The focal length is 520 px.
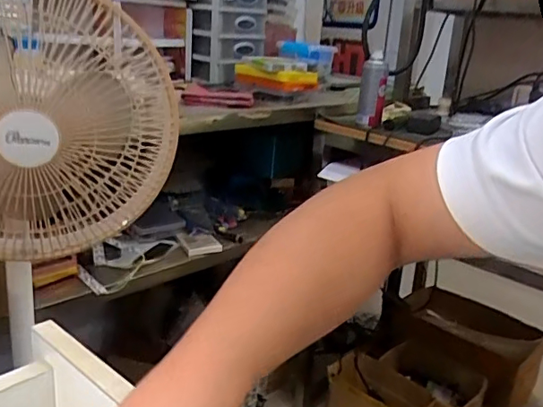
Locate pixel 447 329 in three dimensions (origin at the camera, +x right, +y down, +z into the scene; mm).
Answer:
(487, 348, 1447)

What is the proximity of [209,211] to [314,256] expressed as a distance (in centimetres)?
82.9

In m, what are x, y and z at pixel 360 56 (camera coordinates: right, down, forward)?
(0.366, -0.602, 2.150)

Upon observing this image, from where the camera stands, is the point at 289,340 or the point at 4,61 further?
the point at 4,61

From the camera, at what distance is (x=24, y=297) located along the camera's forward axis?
2.473ft

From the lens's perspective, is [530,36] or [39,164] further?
[530,36]

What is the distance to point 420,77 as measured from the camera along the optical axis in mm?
1378

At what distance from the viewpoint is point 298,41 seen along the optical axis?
4.539 ft

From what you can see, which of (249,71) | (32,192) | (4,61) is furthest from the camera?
(249,71)

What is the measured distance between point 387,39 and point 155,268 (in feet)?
2.234

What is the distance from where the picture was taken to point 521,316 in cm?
142.1

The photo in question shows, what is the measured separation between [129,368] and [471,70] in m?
1.144

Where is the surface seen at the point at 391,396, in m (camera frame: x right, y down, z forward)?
(0.285, 0.460, 1.245)

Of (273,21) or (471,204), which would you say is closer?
(471,204)

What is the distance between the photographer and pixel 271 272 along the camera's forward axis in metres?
0.308

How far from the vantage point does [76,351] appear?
0.374m

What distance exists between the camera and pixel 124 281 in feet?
2.831

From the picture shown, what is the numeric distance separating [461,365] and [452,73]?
2.462ft

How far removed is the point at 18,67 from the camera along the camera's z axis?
0.541 metres

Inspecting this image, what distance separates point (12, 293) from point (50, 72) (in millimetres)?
353

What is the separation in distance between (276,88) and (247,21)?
8.80 inches

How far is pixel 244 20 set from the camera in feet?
3.972

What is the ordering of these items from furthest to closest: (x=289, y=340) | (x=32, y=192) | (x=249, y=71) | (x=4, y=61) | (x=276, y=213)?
(x=276, y=213) → (x=249, y=71) → (x=32, y=192) → (x=4, y=61) → (x=289, y=340)
